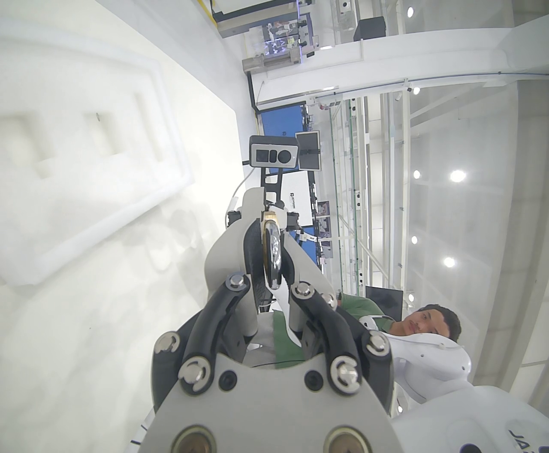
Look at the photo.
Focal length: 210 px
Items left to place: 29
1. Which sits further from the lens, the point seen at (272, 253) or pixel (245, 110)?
pixel (245, 110)
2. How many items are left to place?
There are 29 items left to place.
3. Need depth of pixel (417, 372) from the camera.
41.0 cm
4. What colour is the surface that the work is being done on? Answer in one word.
White
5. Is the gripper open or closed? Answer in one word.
Closed
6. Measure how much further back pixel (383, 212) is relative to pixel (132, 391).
514.5 cm
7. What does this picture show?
A robot gripper holds a small shiny metal object beside a white surface with a white tray, while a person in green is visible in the background of a bright room.
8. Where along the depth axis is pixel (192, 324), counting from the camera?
8.2 cm
